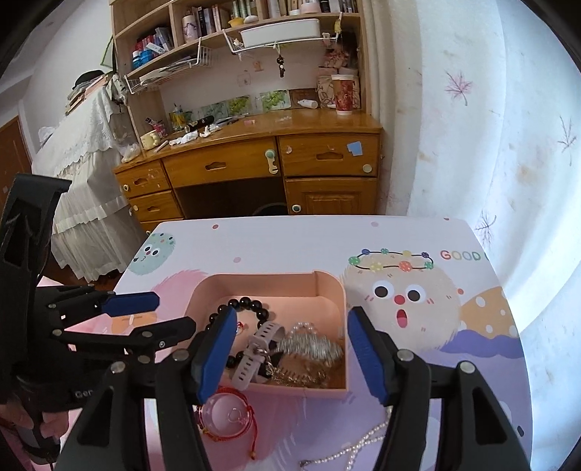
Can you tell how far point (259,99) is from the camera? ~1.08 metres
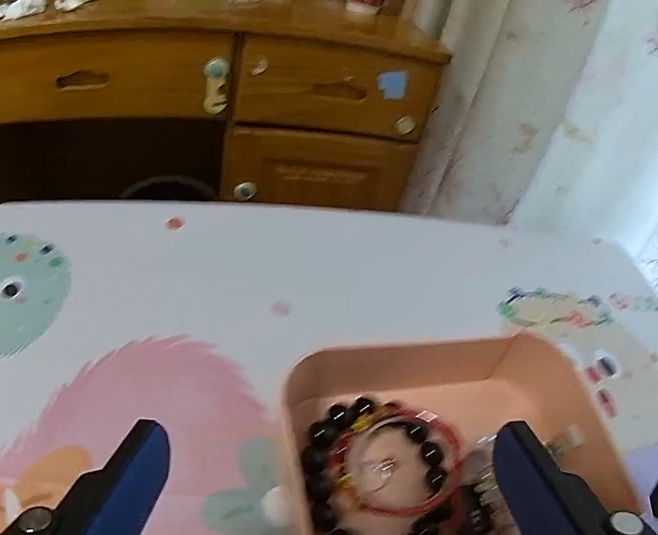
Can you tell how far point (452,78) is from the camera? ~0.73 metres
